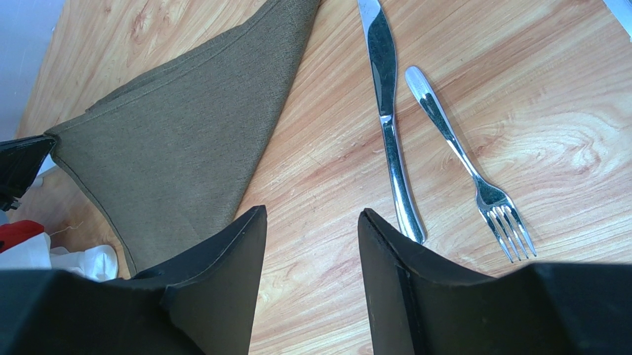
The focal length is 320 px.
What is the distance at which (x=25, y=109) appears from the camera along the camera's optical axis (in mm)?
633

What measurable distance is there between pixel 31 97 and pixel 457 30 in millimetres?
758

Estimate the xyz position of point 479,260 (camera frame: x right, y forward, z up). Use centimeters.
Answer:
(13.5, 25.5, -6.8)

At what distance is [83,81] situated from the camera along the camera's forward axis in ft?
1.661

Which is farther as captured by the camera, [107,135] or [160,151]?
[107,135]

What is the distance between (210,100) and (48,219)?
1.900ft

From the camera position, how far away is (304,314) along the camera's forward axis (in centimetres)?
36.1

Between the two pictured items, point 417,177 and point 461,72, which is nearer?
point 461,72

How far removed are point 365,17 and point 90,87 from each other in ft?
1.512

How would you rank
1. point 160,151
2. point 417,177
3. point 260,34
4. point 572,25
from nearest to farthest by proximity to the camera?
point 572,25
point 417,177
point 260,34
point 160,151

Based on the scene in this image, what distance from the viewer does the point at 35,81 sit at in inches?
23.24

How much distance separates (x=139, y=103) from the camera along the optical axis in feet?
1.444

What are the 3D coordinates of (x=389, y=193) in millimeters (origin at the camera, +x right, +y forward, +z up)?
(69, 283, -15)

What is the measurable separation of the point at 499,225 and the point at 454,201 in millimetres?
36

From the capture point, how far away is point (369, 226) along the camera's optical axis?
0.385 ft

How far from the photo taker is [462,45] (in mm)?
233

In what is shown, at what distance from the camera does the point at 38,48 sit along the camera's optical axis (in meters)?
0.539

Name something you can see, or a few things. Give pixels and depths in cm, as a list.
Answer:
- napkin (178,148): 41.5 cm
- knife (389,133): 27.0 cm
